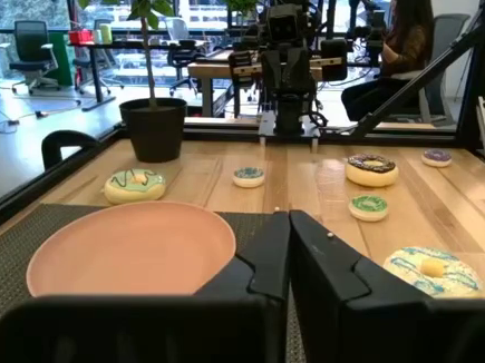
What vertical jog, in the gripper's own frame, puts the fingertips in line with the pink plate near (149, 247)?
[A] 16.1 cm down
[B] 16.1 cm up
=> A
can u tell if the white donut near (452, 281) is left or right of gripper
[A] right
[B] left
=> A
Along the direction of approach, how far does the white donut near (452, 281) lie ahead of the tips?
[A] 10.2 cm
[B] 16.1 cm
[C] 40.2 cm
[D] 25.4 cm
=> B
Whether the pink plate is to the gripper's right.
[A] No
[B] Yes
=> A
